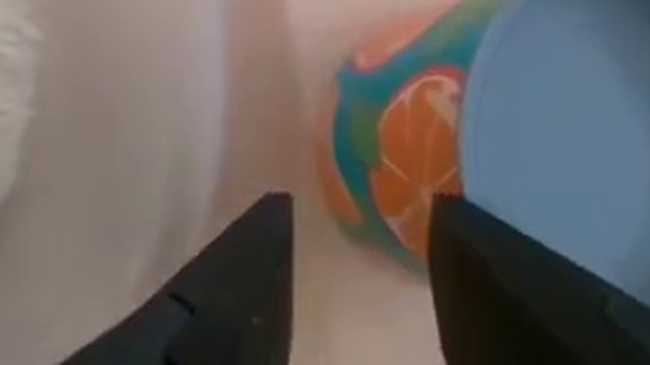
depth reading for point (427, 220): 123 mm
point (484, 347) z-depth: 86 mm
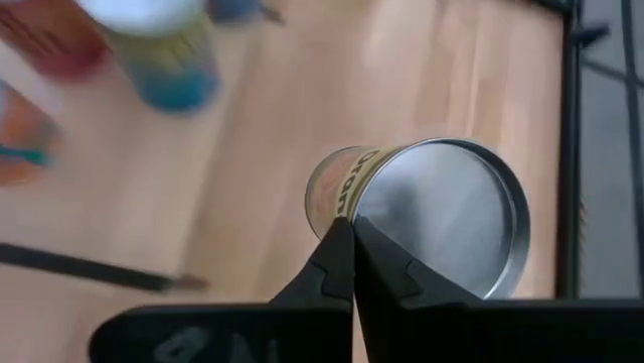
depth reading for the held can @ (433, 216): 123 mm
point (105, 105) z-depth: 251 mm
